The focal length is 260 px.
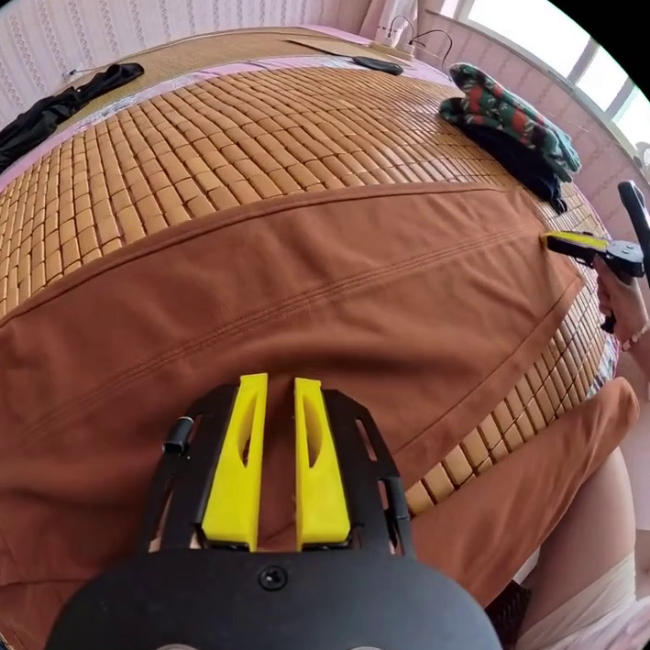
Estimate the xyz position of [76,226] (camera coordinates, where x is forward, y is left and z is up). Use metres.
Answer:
(0.185, 0.255, 0.124)

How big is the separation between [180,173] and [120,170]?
0.10 m

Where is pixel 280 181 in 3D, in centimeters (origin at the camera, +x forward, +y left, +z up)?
(24.8, 4.1, 15.1)

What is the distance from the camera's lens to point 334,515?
0.189 ft

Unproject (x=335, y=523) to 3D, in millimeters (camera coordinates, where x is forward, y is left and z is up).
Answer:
(56, -5, -52)

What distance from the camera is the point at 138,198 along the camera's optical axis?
0.691 feet

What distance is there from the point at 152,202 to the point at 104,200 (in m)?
0.07

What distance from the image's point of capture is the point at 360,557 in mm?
42

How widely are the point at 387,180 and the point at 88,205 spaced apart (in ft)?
1.12

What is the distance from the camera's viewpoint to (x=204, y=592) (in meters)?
0.03

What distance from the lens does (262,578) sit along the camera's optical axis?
0.116 feet

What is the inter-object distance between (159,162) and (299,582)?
0.38 meters

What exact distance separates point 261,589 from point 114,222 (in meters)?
0.30

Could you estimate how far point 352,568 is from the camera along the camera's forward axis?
3.9 centimetres

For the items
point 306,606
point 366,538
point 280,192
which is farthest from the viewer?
point 280,192

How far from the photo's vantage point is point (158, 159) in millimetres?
241

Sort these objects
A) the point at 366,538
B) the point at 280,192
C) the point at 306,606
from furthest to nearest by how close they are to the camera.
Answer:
the point at 280,192 > the point at 366,538 > the point at 306,606

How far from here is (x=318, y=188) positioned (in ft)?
0.83

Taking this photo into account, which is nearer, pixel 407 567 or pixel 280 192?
pixel 407 567

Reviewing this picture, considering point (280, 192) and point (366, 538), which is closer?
point (366, 538)

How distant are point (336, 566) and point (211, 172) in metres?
0.32

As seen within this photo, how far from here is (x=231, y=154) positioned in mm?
256

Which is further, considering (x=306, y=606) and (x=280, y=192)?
(x=280, y=192)
